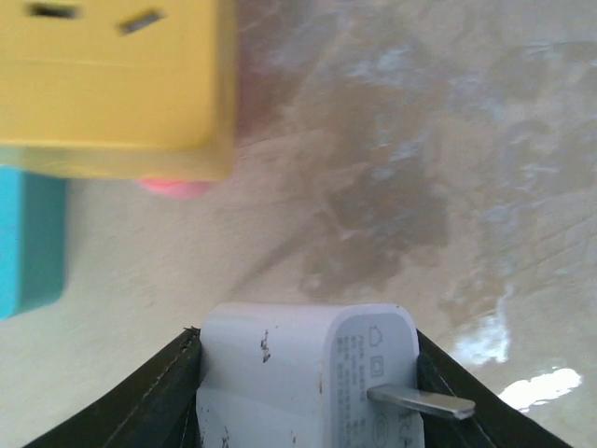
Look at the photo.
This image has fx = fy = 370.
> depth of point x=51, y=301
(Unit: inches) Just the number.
6.6
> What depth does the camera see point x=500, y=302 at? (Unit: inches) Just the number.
4.8
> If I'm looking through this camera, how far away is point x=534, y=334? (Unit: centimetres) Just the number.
11.8
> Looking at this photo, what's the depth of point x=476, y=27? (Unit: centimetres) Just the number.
12.3
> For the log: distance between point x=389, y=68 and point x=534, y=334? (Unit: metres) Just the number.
0.103
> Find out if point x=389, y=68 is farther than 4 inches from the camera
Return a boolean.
True
